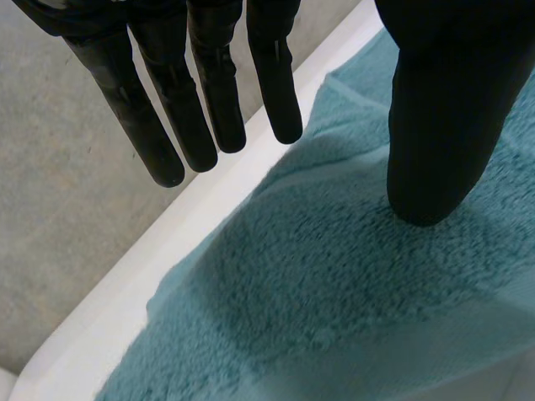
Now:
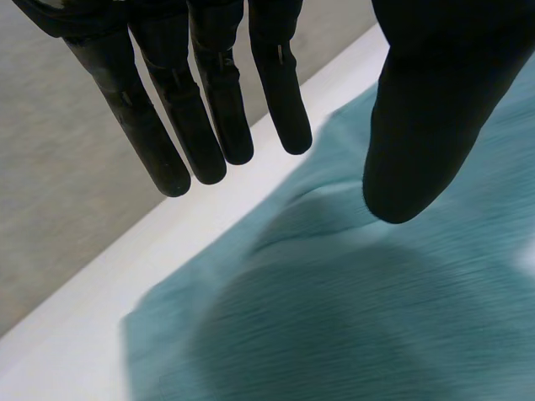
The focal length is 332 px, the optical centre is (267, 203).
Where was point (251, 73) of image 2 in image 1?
[249, 60]
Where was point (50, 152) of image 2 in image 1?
[63, 161]
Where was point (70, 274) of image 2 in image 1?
[98, 277]
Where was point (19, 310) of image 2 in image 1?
[55, 316]
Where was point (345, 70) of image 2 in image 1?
[343, 42]
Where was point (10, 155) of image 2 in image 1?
[27, 168]
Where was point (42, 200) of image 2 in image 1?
[62, 209]
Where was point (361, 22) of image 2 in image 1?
out of view
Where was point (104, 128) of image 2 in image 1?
[112, 132]
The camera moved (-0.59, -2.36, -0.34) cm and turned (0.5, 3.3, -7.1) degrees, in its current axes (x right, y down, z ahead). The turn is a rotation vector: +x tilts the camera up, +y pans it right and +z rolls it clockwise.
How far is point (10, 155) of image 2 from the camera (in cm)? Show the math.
Same point in image 1: (27, 168)
Lens distortion: small
With the camera's turn undone = (27, 168) rotated by (-0.5, -3.3, 7.1) degrees = (3, 138)
Parallax in y = 138 − 155 = -17 px
Pixels from centre = 138 − 203 = -65 px
Depth = (focal length × move down − pixels from centre × move ahead) / parallax = (332 × (-2.36) − (-65) × (-0.34)) / (-17) = (-783.52 − 22.1) / (-17) = -805.62 / (-17) = 47.4 cm
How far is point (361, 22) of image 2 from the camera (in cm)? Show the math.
Same point in image 1: out of view, so can't triangulate
Depth ≈ 75.0 cm
